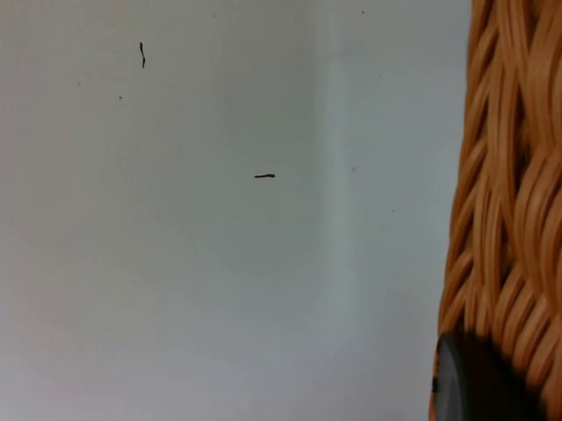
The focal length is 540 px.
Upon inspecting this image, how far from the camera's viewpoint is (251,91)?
34.2 cm

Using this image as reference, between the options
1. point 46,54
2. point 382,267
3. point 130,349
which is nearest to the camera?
point 46,54

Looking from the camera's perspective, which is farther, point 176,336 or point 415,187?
point 415,187

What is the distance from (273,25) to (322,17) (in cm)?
3.6

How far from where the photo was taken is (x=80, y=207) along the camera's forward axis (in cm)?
31.0

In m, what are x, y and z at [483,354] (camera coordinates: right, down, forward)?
(0.047, 0.032, 0.127)

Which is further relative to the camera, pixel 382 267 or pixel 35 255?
pixel 382 267

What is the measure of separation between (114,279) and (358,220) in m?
0.173

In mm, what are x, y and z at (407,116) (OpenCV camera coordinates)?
(90, -76, 396)

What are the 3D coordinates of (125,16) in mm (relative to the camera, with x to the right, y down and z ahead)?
(-89, -114, 304)

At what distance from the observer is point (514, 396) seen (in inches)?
4.47

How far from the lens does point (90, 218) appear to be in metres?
0.313

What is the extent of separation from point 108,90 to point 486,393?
262 millimetres

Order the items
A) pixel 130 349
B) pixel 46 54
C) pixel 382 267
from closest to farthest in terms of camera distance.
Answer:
pixel 46 54
pixel 130 349
pixel 382 267

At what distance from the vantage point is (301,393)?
1.288ft

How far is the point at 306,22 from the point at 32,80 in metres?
0.169

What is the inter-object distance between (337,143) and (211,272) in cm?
12.4

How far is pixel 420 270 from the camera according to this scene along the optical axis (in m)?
0.423

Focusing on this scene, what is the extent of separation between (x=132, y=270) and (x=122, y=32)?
0.452ft

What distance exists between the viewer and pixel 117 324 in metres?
0.329

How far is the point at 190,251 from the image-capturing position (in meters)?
0.341

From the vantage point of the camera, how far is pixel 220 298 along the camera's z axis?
13.97 inches
